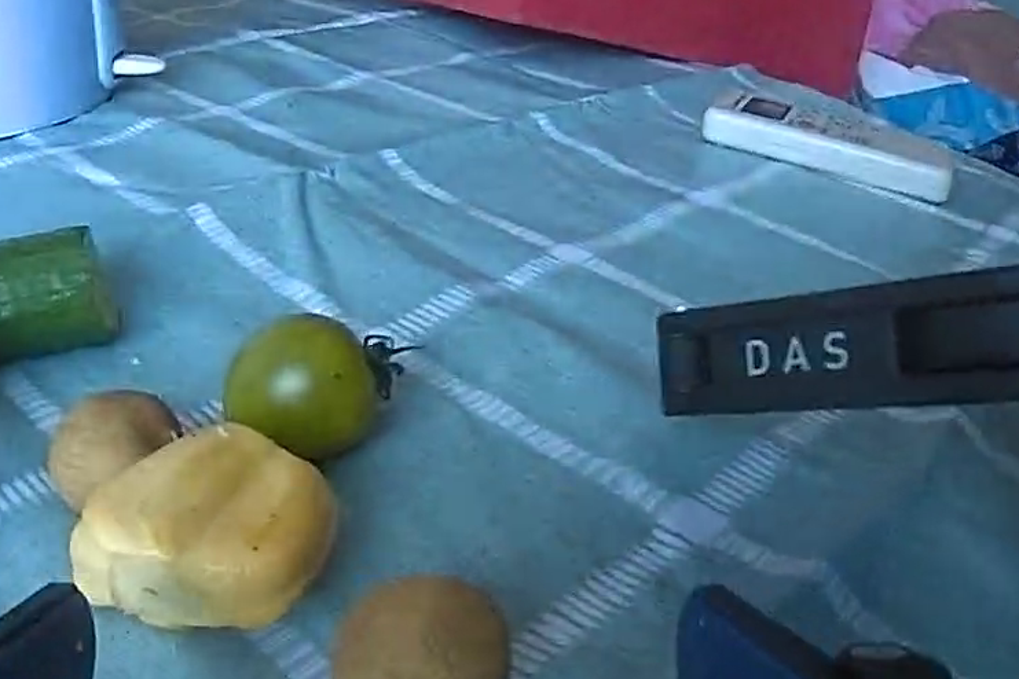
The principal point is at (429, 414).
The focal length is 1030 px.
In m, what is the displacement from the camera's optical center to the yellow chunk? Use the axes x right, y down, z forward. [-0.032, 0.033, 0.182]
